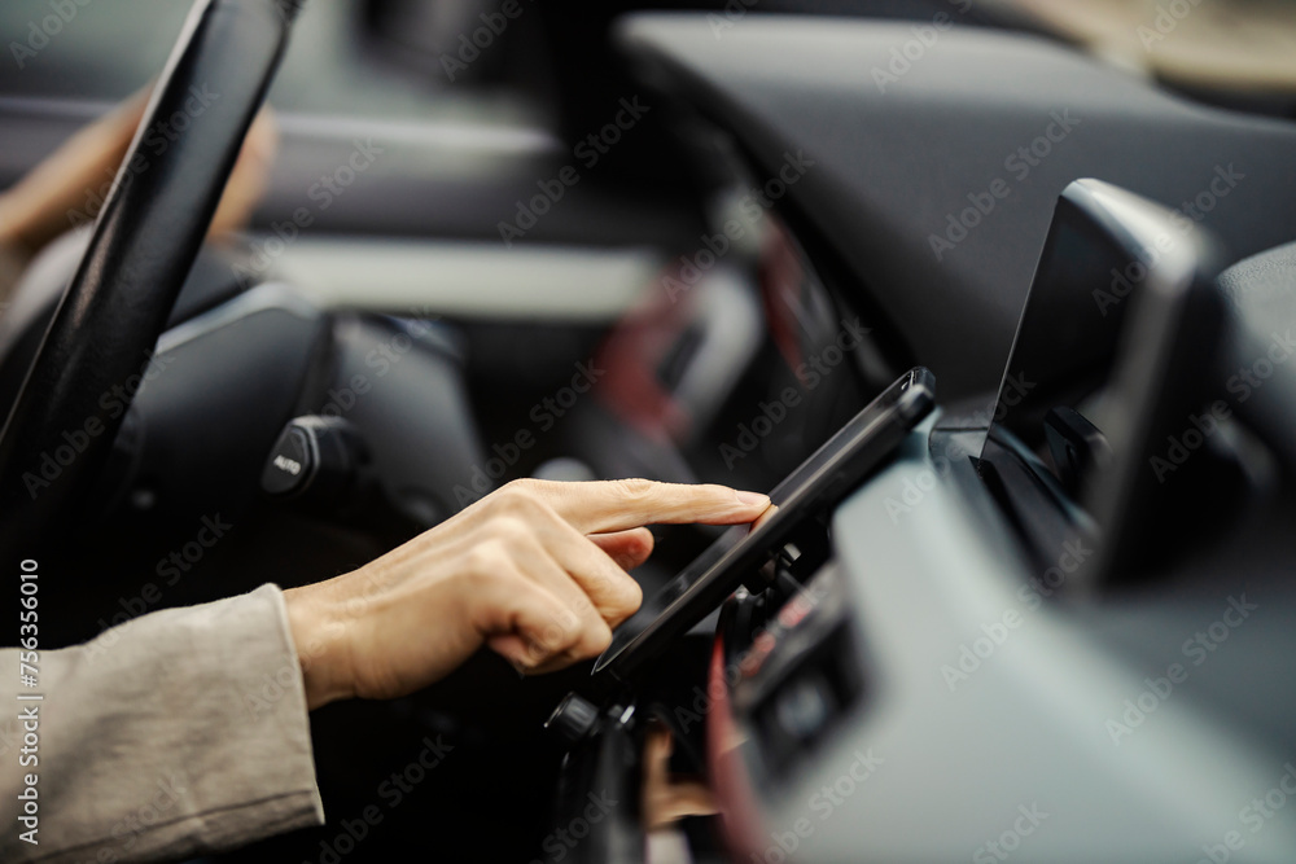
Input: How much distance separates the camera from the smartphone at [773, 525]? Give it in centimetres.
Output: 47.1 cm
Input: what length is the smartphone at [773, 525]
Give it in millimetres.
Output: 156 mm
